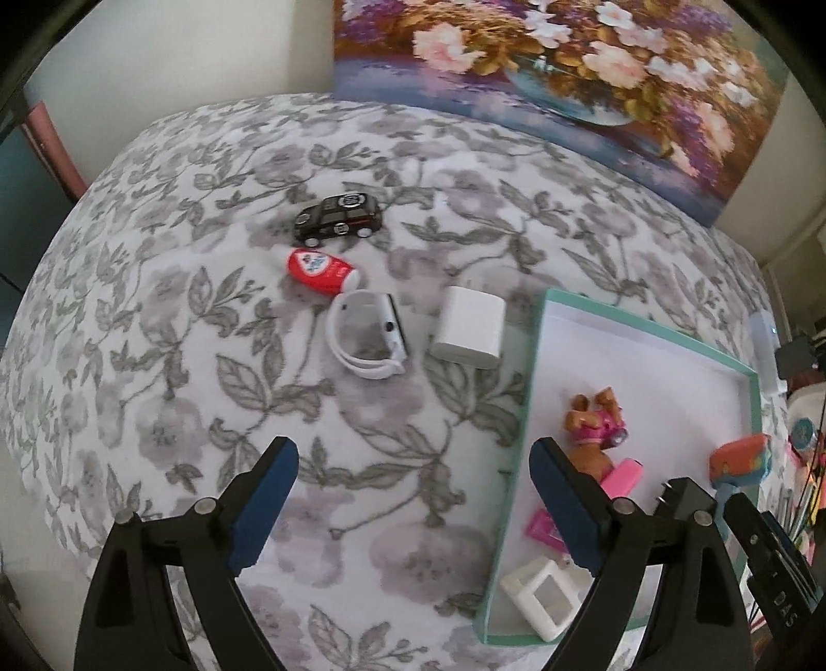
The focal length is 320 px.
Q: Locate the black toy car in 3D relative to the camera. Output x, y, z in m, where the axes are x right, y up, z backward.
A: (-0.056, 0.108, -0.222)
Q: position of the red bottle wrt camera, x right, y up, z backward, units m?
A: (-0.063, 0.057, -0.208)
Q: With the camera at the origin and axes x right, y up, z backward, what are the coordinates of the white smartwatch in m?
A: (-0.032, 0.012, -0.212)
